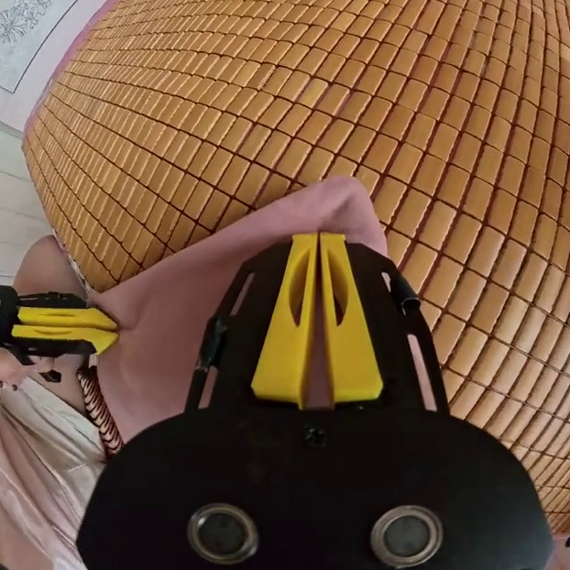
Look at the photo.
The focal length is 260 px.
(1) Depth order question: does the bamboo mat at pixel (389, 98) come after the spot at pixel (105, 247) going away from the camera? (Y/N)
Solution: N
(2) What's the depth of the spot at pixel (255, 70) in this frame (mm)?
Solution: 257 mm
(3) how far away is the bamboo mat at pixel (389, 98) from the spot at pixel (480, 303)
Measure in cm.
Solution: 23.0 cm
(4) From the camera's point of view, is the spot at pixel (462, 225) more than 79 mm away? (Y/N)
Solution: Y
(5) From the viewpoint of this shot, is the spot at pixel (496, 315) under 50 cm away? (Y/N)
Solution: Y
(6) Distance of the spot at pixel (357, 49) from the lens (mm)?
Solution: 216 mm
